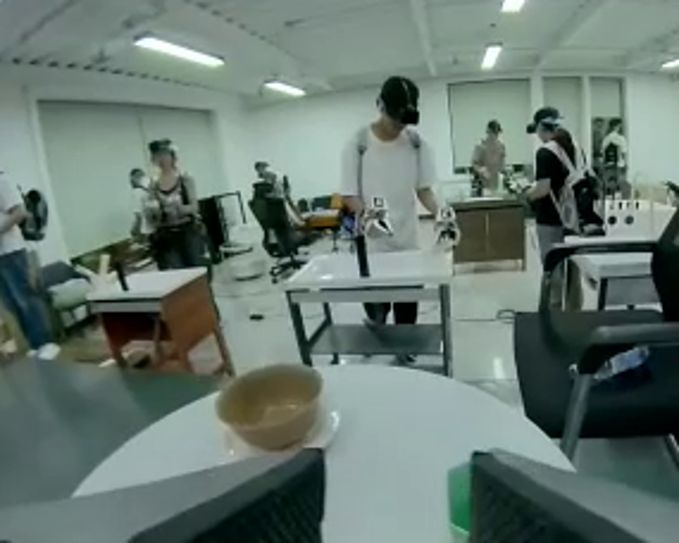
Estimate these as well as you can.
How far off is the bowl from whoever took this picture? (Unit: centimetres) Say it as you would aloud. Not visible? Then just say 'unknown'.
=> forty-two centimetres
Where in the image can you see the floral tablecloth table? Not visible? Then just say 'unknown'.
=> unknown
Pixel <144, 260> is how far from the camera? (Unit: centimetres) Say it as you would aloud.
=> four hundred twenty-eight centimetres
